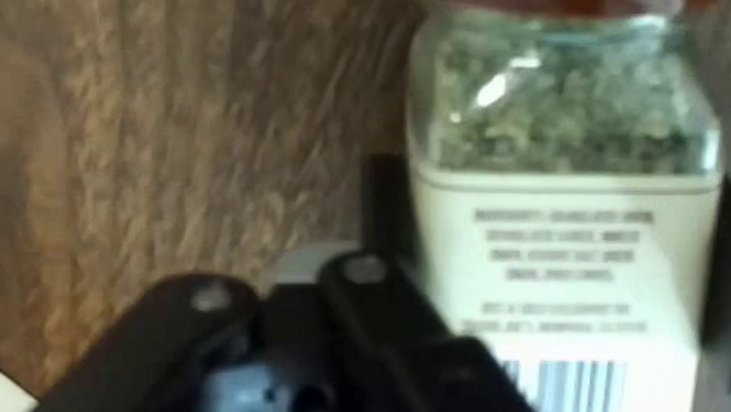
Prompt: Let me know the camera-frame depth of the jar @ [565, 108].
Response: about 136mm

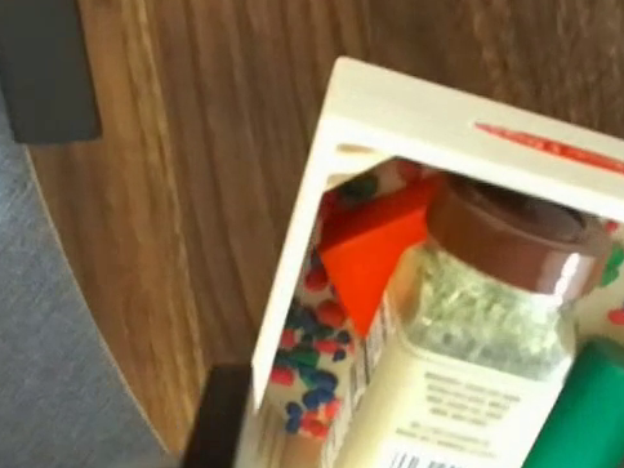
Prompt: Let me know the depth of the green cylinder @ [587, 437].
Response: about 284mm

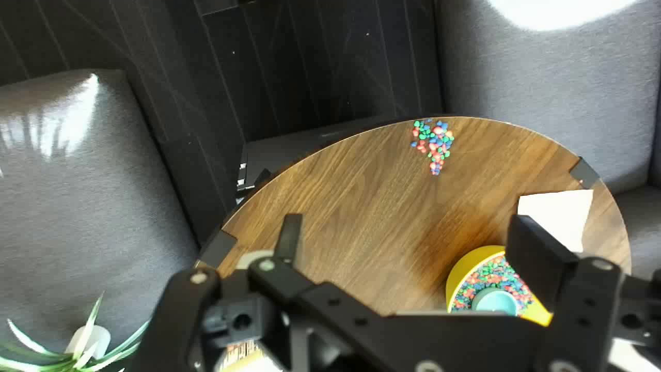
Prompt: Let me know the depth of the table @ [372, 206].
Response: about 508mm

